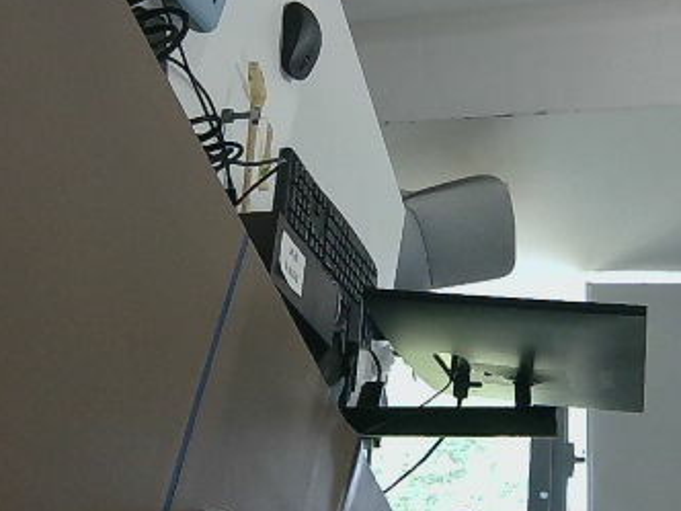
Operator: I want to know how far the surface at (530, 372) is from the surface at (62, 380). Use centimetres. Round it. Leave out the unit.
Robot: 80
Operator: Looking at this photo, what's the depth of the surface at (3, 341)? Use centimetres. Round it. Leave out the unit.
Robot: 53
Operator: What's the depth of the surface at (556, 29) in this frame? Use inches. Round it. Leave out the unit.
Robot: 99
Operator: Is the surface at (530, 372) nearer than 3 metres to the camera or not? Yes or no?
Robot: Yes
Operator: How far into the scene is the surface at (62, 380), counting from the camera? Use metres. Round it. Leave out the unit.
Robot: 0.58
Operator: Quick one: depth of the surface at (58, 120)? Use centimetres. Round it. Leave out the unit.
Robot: 58
